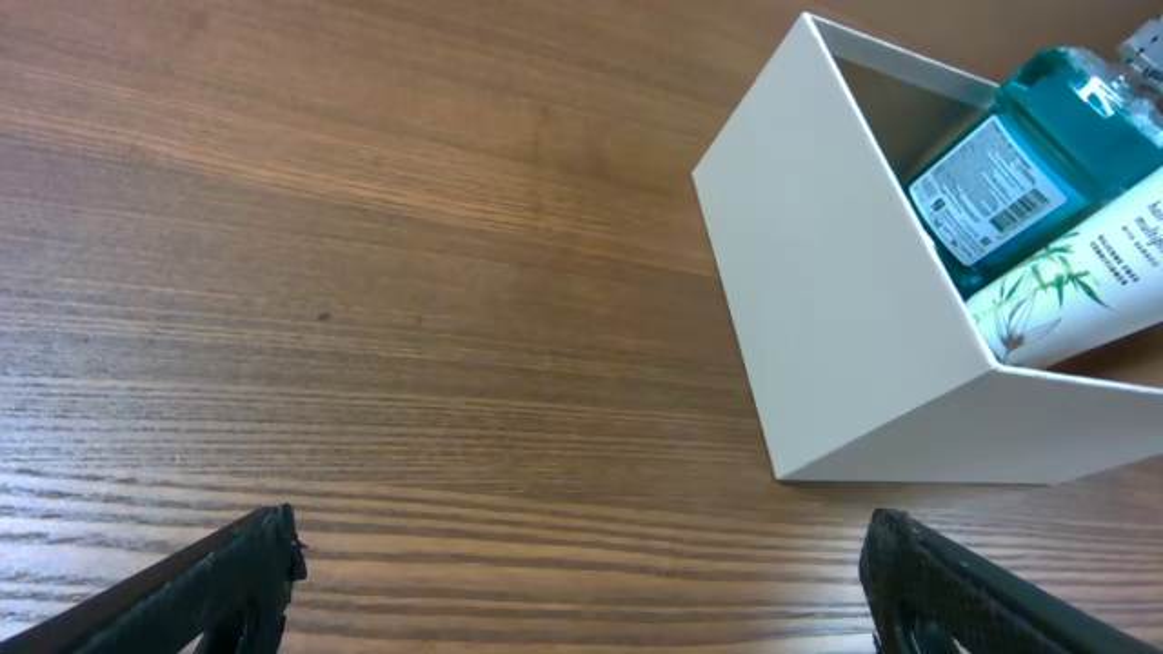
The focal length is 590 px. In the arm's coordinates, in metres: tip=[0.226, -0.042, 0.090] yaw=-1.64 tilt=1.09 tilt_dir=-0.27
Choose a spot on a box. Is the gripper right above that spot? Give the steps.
Box: pixel (891, 400)
Where the gripper would land: (458, 622)
Gap right in the picture ≈ 0.125 m
Gap up in the picture ≈ 0.065 m
Picture right, in the arm's axes = (cos(yaw), sin(yaw)) = (cos(-1.64), sin(-1.64)) = (-0.069, -0.998)
Picture up, in the arm's axes = (-sin(yaw), cos(yaw)) = (0.998, -0.069)
Move = gap right · picture right + gap up · picture up = 0.125 · (-0.069, -0.998) + 0.065 · (0.998, -0.069) = (0.056, -0.129) m
New position = tip + move = (0.226, -0.042) + (0.056, -0.129) = (0.282, -0.171) m
Distance to move = √(0.056² + (-0.129)²) = 0.141 m
Lined up (within 0.02 m)? 0.141 ≥ 0.02, so no
